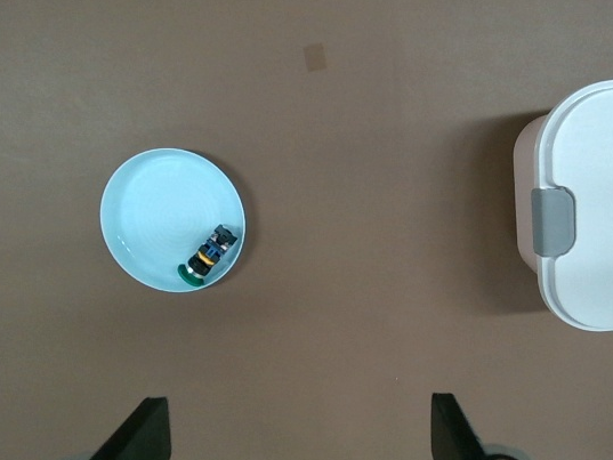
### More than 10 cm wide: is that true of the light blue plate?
yes

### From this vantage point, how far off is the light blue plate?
56.4 cm

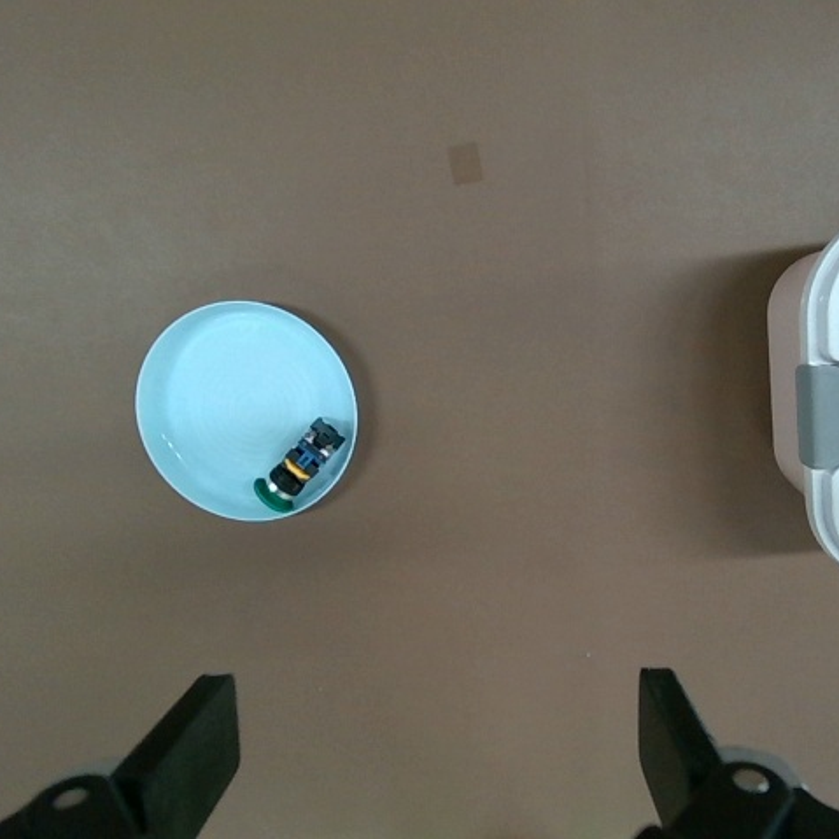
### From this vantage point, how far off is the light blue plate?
56.6 cm

